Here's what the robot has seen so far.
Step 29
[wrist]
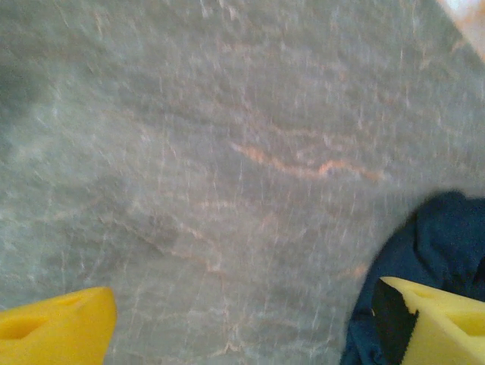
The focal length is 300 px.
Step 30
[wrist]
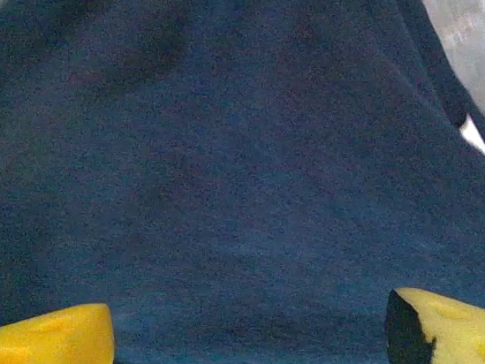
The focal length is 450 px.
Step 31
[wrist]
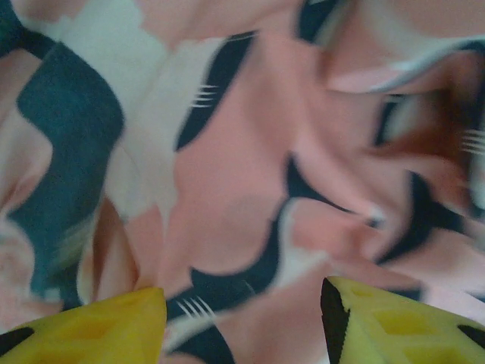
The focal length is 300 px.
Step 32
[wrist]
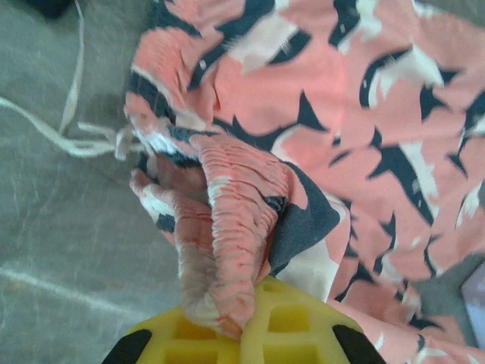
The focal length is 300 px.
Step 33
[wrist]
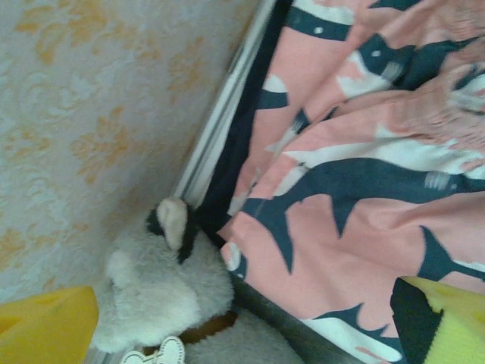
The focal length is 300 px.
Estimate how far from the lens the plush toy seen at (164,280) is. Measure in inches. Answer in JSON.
{"answer_in": 8.3}
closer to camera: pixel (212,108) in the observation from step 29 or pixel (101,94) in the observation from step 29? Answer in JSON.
{"answer": "pixel (101,94) in the observation from step 29"}
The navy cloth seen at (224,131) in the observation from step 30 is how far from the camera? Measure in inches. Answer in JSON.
{"answer_in": 5.2}
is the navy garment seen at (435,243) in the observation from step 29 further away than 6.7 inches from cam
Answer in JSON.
{"answer": true}
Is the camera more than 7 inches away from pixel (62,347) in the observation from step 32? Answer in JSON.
{"answer": true}
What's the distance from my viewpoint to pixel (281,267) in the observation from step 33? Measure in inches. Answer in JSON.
{"answer_in": 7.8}
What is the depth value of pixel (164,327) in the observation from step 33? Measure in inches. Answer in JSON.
{"answer_in": 8.2}
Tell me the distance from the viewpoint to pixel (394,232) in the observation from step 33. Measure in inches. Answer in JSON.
{"answer_in": 7.3}
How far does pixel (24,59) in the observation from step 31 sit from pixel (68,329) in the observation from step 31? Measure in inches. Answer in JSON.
{"answer_in": 3.2}
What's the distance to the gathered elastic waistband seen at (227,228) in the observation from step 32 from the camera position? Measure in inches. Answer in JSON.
{"answer_in": 2.8}
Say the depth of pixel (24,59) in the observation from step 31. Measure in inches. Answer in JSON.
{"answer_in": 3.7}
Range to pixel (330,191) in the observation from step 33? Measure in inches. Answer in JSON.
{"answer_in": 7.6}
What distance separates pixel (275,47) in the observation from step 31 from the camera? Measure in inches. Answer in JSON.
{"answer_in": 4.7}
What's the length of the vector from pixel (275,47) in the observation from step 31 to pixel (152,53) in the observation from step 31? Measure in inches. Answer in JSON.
{"answer_in": 1.9}
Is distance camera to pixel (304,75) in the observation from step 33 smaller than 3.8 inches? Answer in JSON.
{"answer": false}
